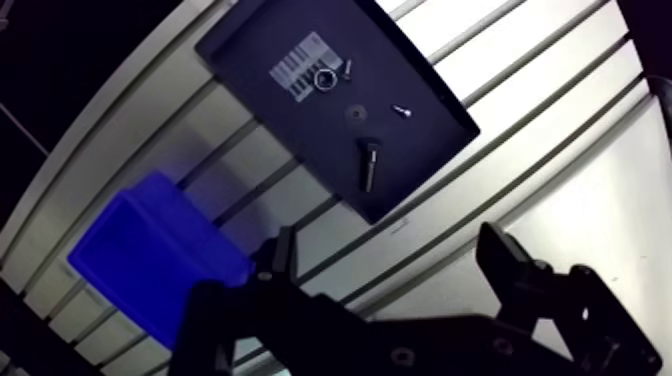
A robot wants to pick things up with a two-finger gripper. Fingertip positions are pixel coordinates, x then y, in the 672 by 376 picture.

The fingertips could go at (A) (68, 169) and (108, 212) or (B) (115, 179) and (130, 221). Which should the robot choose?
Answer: B

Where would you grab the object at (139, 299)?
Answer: [[95, 192], [128, 231]]

